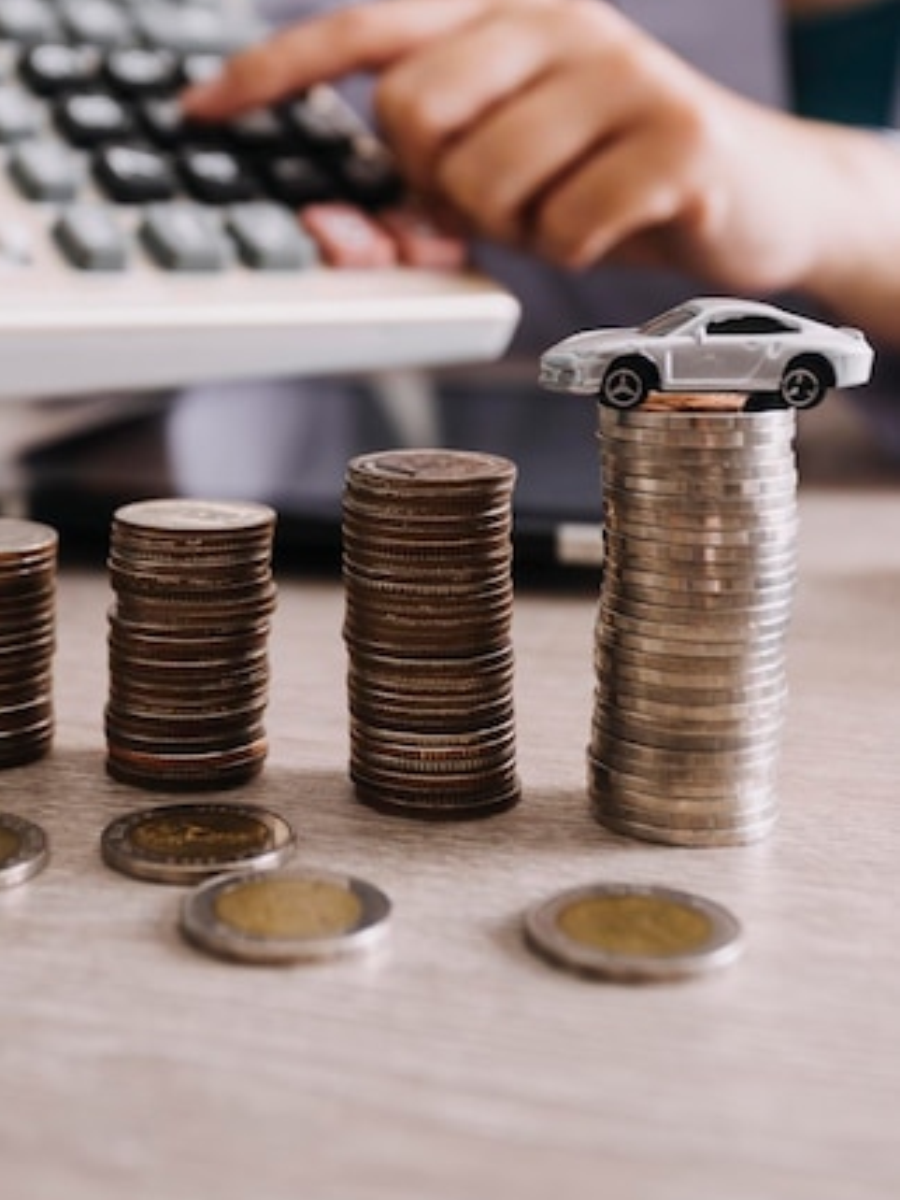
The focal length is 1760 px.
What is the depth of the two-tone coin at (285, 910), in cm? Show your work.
Endpoints: (178, 920), (392, 910)
Actual size ≈ 3.7 cm
Size in the image = √((392 − 178)² + (920 − 910)²) = 214 px
Depth = focal length × actual size ÷ size in the image = 1760 × 3.7 ÷ 214 = 30.4 cm
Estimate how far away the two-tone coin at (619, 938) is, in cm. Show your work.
Endpoints: (521, 931), (742, 931)
Actual size ≈ 3.8 cm
Size in the image = 742 − 521 = 221 px
Depth = focal length × actual size ÷ size in the image = 1760 × 3.8 ÷ 221 = 30.3 cm
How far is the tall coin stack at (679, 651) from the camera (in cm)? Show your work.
Endpoints: (698, 408), (684, 846)
Actual size ≈ 8.6 cm
Size in the image = √((698 − 684)² + (846 − 408)²) = 438 px
Depth = focal length × actual size ÷ size in the image = 1760 × 8.6 ÷ 438 = 34.6 cm
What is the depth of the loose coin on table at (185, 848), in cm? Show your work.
Endpoints: (99, 848), (295, 838)
Actual size ≈ 3.8 cm
Size in the image = √((295 − 99)² + (848 − 838)²) = 196 px
Depth = focal length × actual size ÷ size in the image = 1760 × 3.8 ÷ 196 = 34.1 cm
